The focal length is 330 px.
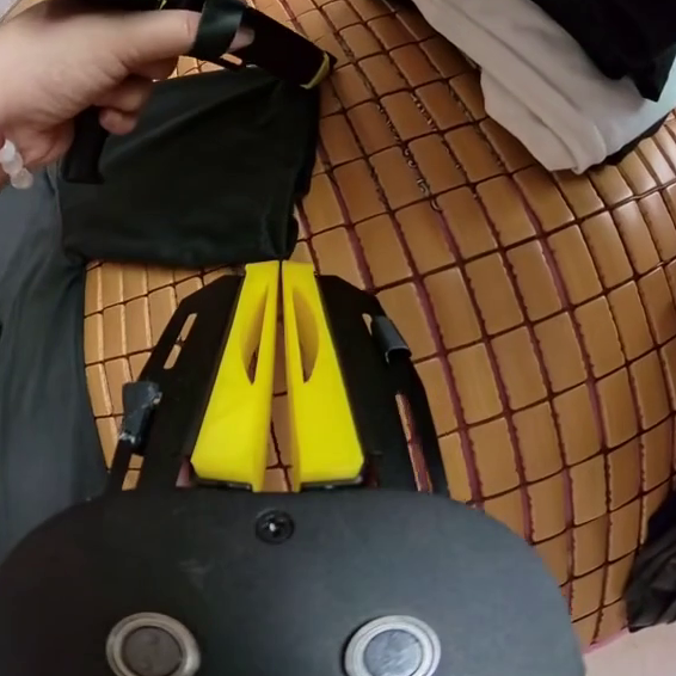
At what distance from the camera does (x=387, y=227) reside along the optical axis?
17.8 centimetres

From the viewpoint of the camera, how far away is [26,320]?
0.762 ft

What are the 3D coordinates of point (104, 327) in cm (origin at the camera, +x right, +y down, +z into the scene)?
(-17.4, -0.1, 21.3)

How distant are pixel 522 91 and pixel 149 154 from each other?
264mm

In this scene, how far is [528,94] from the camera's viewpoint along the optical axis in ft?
0.410

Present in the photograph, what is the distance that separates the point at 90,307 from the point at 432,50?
32.7cm

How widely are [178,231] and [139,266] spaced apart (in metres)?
0.044

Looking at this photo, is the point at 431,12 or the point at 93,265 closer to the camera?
the point at 431,12

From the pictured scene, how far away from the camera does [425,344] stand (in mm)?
173

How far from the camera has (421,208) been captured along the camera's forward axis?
0.575 feet

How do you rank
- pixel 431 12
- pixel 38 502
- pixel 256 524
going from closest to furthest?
pixel 256 524, pixel 431 12, pixel 38 502

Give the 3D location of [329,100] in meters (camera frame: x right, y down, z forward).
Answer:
(-0.001, -0.157, 0.188)

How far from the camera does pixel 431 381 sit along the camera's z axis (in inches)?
6.78

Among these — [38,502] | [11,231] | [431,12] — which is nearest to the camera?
[431,12]

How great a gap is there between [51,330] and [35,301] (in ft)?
0.160

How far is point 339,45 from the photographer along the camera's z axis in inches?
7.38

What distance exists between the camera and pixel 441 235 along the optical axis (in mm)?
173

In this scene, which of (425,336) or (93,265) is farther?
(93,265)

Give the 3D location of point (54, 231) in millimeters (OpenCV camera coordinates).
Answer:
(-269, -91, 233)

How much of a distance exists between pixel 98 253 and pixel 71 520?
0.242 metres

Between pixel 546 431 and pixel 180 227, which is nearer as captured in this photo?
pixel 546 431

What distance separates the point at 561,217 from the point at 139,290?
0.901 feet

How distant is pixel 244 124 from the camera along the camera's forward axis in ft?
0.648
